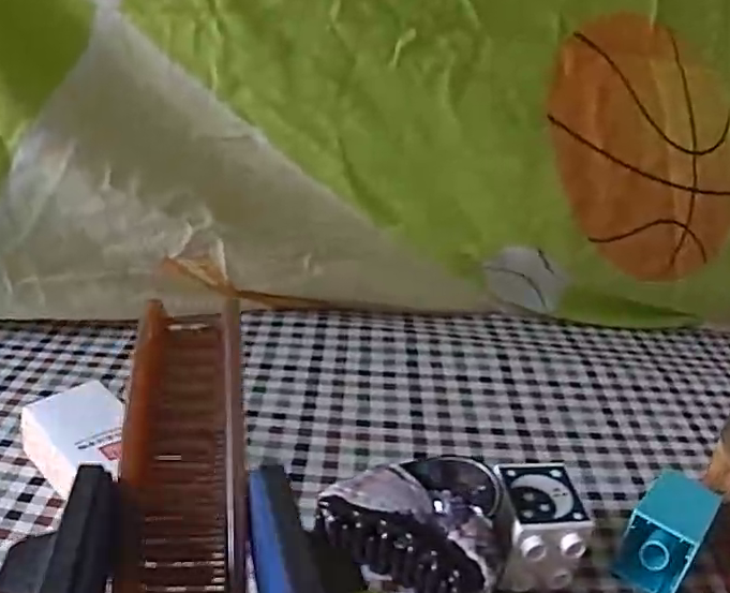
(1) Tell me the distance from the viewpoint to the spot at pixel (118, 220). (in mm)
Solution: 370 millimeters
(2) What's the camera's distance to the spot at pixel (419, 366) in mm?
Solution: 383 millimeters
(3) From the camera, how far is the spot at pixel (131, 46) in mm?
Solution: 336 millimeters
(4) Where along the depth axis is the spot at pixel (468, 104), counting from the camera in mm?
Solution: 352 millimeters
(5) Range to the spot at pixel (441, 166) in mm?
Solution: 370 millimeters
